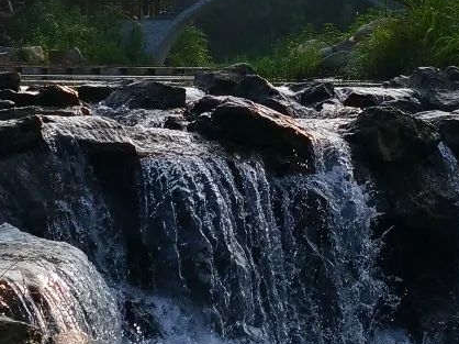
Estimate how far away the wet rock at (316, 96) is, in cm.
1135.2
